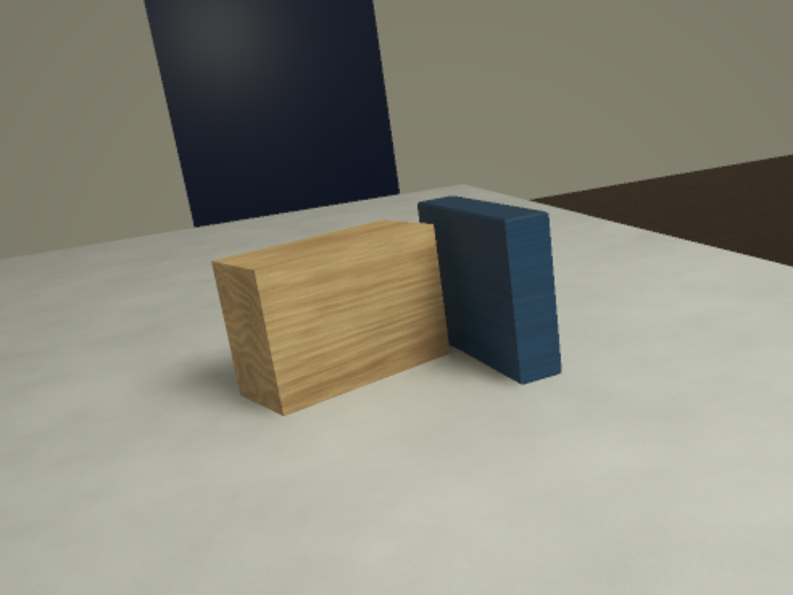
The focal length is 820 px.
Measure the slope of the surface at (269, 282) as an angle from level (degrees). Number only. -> 90
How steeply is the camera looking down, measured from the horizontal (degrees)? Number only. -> 14
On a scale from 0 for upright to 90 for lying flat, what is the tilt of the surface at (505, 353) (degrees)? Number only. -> 0
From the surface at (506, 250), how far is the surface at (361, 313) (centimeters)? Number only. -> 6.4
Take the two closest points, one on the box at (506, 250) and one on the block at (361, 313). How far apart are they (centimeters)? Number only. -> 0.4
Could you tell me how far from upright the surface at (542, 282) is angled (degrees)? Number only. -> 0
